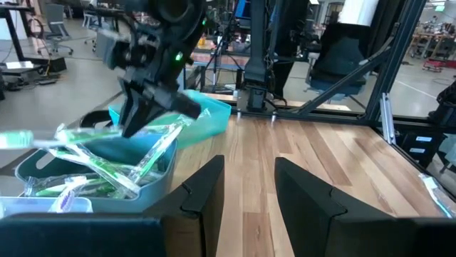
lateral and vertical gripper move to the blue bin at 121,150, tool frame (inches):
left 8.4 / down 5.0
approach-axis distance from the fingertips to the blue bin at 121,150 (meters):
0.296
